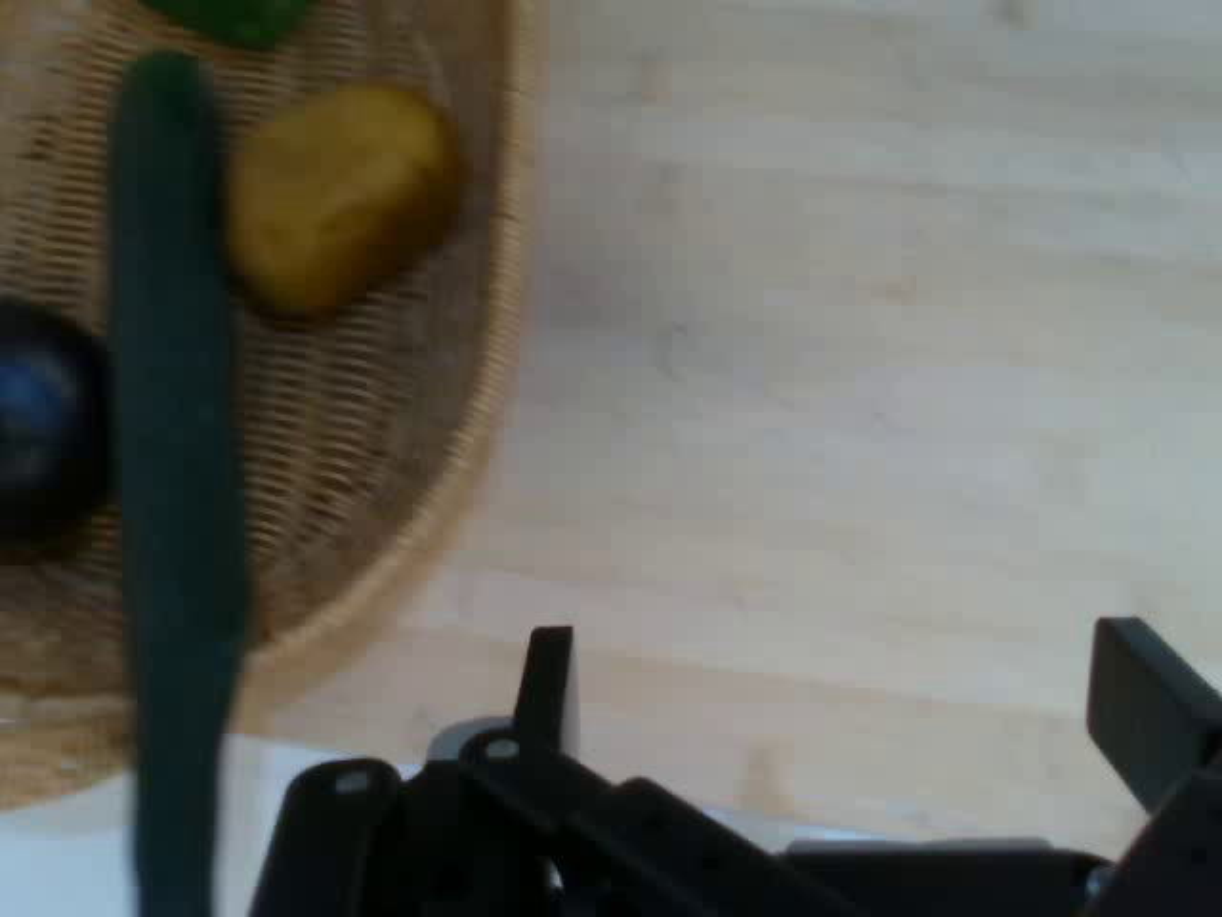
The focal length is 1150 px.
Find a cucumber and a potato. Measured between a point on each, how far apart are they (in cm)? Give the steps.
Cucumber: pixel (172, 316), depth ~ 37.2 cm
Potato: pixel (346, 186), depth ~ 39.4 cm
Gap in the image plane ~ 6.9 cm
Depth gap = 39.4 - 37.2 = 2.2 cm
Total distance = sqrt(gap in the image plane**2 + depth gap**2) = sqrt(6.9**2 + 2.2**2) = 7.2 cm
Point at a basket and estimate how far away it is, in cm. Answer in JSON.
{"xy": [371, 411], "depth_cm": 42.5}
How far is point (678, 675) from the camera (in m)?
0.394
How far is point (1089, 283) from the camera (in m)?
0.424
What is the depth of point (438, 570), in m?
0.412
